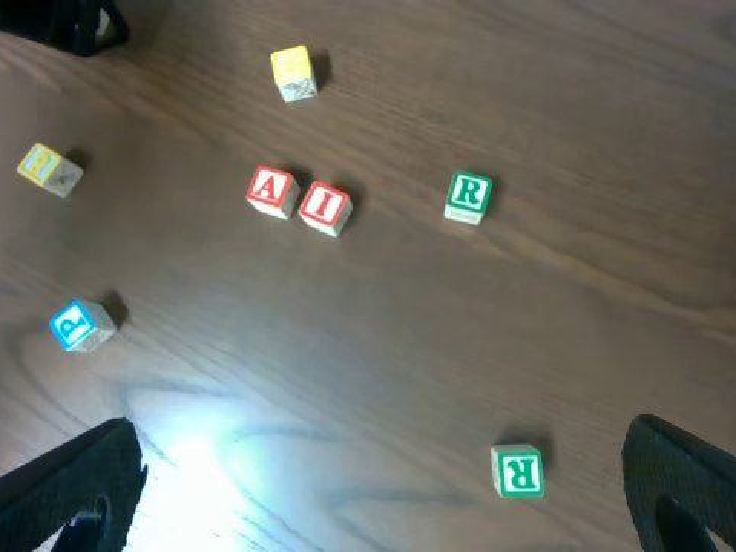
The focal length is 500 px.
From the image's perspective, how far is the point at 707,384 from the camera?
36.4 centimetres

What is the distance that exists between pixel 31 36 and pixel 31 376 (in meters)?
0.270

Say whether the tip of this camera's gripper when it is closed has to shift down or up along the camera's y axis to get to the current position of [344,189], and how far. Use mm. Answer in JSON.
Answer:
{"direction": "up", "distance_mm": 107}

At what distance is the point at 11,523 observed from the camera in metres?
0.065

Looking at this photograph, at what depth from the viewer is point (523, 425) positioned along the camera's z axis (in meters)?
0.372

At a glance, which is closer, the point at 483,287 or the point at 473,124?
the point at 483,287

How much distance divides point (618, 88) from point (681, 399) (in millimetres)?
256

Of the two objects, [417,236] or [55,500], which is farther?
[417,236]

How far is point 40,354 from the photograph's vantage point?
1.375ft

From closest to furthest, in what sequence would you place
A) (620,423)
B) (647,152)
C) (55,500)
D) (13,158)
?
(55,500)
(620,423)
(647,152)
(13,158)

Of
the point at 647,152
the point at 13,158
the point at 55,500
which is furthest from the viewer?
the point at 13,158

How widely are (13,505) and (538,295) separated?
14.57 inches

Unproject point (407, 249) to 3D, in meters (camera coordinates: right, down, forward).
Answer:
(0.032, -0.022, 0.405)

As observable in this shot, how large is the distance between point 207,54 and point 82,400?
32.2cm

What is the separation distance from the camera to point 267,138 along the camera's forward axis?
1.425ft

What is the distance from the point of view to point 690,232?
15.17 inches

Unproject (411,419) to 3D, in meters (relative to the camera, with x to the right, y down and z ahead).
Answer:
(0.034, 0.109, 0.380)

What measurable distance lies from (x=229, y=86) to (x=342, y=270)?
201 millimetres

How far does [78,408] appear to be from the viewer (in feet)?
1.338

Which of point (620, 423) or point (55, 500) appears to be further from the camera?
point (620, 423)

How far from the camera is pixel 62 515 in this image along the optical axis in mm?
74

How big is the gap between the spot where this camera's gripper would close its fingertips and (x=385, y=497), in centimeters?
30.7

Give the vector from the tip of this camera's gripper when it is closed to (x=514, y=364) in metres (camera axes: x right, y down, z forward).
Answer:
(0.112, 0.033, 0.285)

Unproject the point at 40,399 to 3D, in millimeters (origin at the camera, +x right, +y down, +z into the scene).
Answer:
(-271, 102, 412)

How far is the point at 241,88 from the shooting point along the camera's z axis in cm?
44.6

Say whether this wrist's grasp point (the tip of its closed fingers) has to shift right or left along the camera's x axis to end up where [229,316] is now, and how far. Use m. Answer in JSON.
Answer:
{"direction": "left", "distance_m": 0.114}

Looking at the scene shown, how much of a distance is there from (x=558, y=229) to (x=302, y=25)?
292 mm
